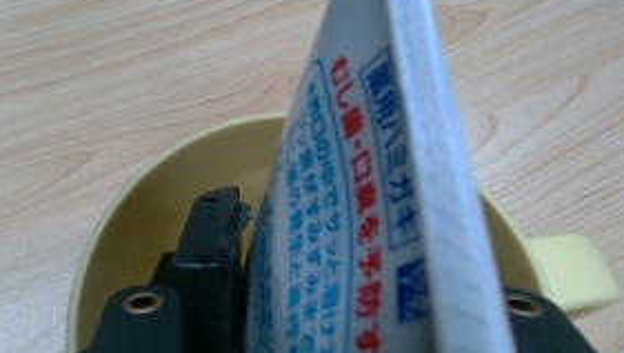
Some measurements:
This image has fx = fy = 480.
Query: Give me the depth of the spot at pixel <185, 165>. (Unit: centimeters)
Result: The depth is 8.9cm.
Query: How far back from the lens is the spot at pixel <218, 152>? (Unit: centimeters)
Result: Somewhere near 9.2cm.
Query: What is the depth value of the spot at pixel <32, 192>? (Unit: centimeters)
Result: 19.4cm.
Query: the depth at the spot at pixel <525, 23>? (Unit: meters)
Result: Close to 0.292m.
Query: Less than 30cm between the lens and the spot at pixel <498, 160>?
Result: yes
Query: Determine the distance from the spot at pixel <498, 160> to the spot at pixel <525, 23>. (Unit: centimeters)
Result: Straight line: 10.2cm.
